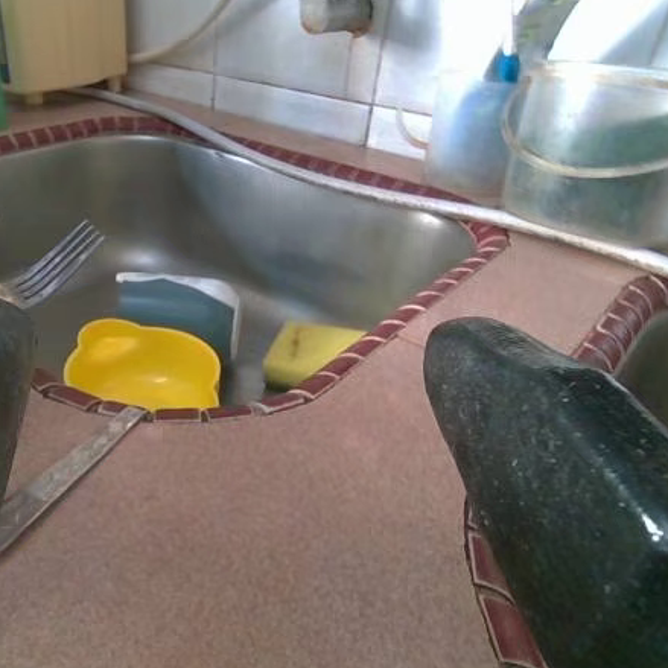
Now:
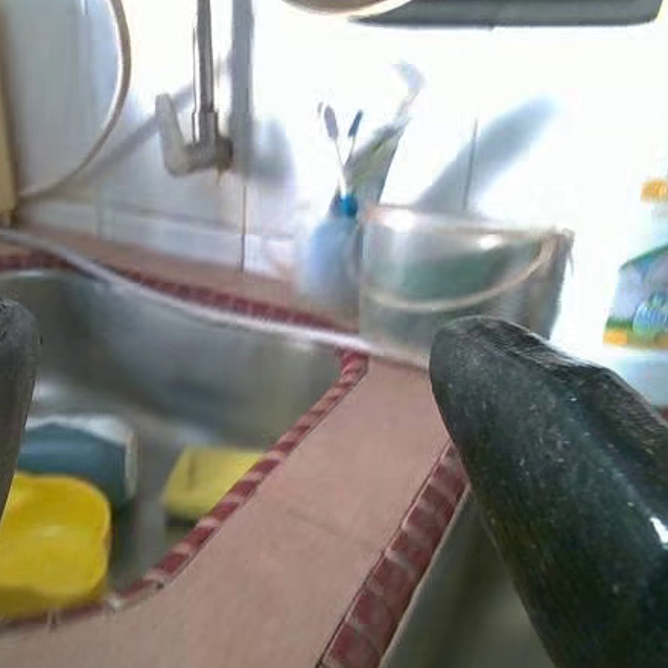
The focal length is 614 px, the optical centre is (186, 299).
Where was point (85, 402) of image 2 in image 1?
[189, 269]
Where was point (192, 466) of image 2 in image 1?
[296, 337]
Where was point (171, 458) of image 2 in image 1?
[273, 330]
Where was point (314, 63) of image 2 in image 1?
out of view
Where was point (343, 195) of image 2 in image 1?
[506, 54]
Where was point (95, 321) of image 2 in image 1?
[205, 190]
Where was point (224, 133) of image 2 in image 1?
out of view
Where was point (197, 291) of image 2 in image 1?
[318, 161]
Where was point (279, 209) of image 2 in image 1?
[415, 82]
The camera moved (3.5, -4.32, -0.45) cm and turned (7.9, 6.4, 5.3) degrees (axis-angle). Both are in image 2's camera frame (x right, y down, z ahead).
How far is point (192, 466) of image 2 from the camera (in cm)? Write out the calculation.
In image 1: (296, 337)
Lens distortion: small
With the camera's turn undone = (296, 337) rotated by (-7.9, -6.4, -5.3) degrees = (235, 415)
Shift in y = 415 - 466 = -51 px
Pixels from centre = 415 - 299 = 116 px
Depth = (focal length * move down - pixels from centre * move ahead) / shift = (614 * (-4.32) - 116 * (-0.45)) / (-51) = (-2652.48 - (-52.2)) / (-51) = -2600.28 / (-51) = 51.0 cm
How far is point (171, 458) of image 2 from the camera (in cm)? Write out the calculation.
In image 1: (273, 330)
Lens distortion: small
With the camera's turn undone = (273, 330) rotated by (-7.9, -6.4, -5.3) degrees = (211, 410)
Shift in y = 410 - 458 = -48 px
Pixels from centre = 410 - 299 = 111 px
Depth = (focal length * move down - pixels from centre * move ahead) / shift = (614 * (-4.32) - 111 * (-0.45)) / (-48) = (-2652.48 - (-49.95)) / (-48) = -2602.53 / (-48) = 54.2 cm
